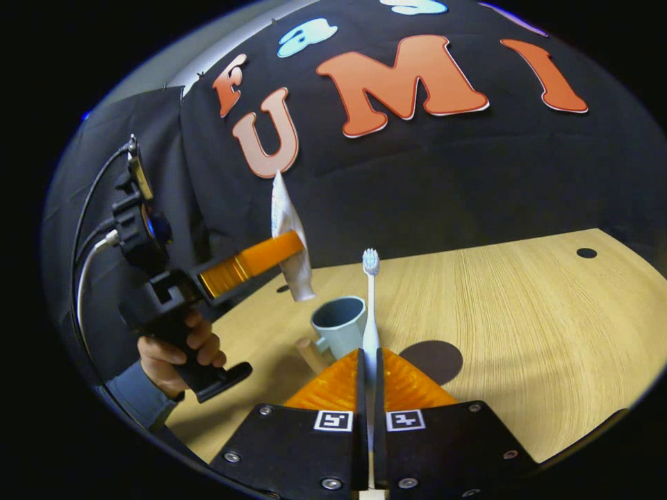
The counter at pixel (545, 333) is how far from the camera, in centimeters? From the lens, the counter at pixel (545, 333) is about 15.7 cm away.
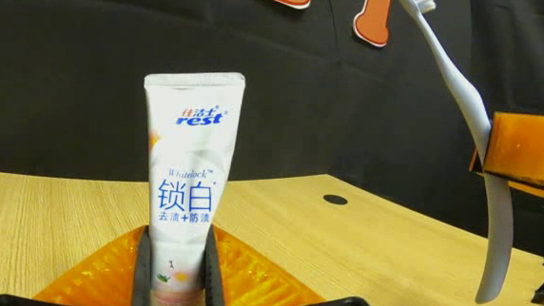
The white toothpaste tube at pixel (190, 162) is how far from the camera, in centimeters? From the lens, the white toothpaste tube at pixel (190, 162) is about 11.4 cm away.
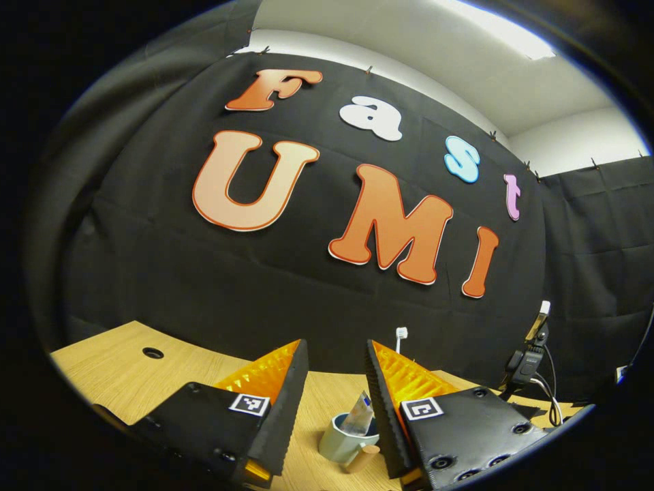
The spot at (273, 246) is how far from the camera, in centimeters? From the lens, the spot at (273, 246) is about 54.6 cm away.
